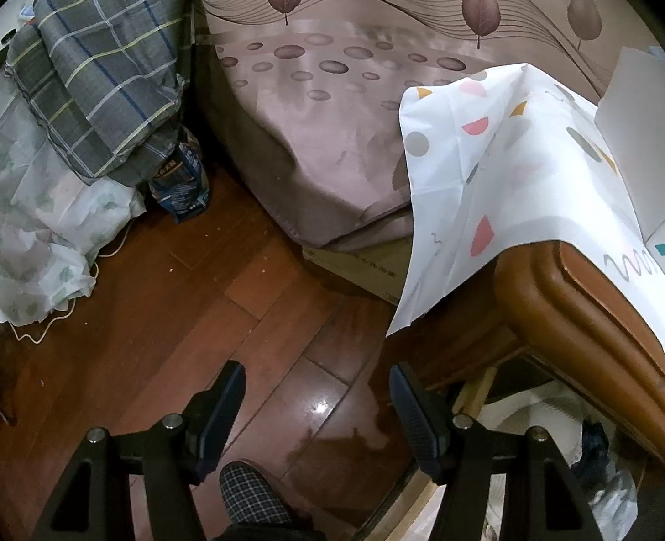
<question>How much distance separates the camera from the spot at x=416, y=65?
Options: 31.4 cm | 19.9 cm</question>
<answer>31.4 cm</answer>
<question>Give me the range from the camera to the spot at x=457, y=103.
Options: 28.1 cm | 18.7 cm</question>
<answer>28.1 cm</answer>
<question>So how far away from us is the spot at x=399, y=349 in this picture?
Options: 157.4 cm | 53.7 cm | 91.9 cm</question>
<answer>53.7 cm</answer>
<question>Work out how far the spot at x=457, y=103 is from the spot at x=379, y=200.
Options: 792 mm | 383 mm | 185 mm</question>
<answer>185 mm</answer>
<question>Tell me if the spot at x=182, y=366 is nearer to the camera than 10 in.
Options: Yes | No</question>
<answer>No</answer>
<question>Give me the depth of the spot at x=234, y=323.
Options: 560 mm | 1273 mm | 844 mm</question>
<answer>560 mm</answer>
